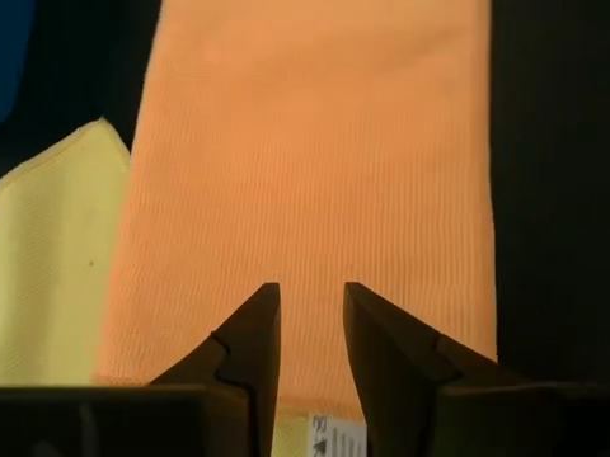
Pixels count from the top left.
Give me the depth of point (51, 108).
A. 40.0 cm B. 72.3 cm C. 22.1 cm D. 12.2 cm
C
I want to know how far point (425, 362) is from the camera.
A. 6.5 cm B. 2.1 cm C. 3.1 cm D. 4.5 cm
A
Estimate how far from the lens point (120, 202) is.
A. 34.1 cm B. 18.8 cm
B
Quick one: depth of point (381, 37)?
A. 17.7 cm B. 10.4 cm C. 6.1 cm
A
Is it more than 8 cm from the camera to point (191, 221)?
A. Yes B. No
A
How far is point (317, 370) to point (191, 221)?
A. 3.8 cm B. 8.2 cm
B
